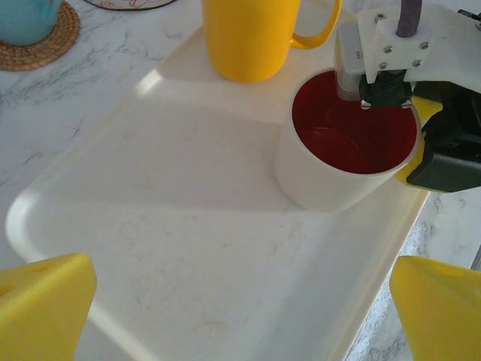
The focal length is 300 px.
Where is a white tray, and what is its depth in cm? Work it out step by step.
Location: (173, 248)
Opposite edges: (126, 98), (353, 340)
Size in pixels = sqrt((353 - 126)^2 + (340 - 98)^2) = 332 px
Real size: about 28.1 cm
Distance = focal length * real size / size in pixels = 300 * 28.1 / 332 = 25.4 cm
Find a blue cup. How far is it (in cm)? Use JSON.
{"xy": [26, 19], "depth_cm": 27.6}
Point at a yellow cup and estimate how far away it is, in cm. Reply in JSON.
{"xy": [252, 37], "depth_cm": 23.2}
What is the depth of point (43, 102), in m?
0.283
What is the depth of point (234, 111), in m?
0.281
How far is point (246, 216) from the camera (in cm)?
24.3
